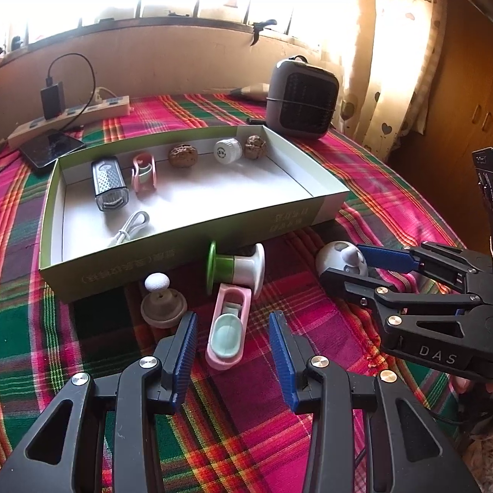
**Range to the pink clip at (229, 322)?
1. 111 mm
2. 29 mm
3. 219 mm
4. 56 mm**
1

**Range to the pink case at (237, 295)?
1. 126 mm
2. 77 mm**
1

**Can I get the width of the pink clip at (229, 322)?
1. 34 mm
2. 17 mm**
2

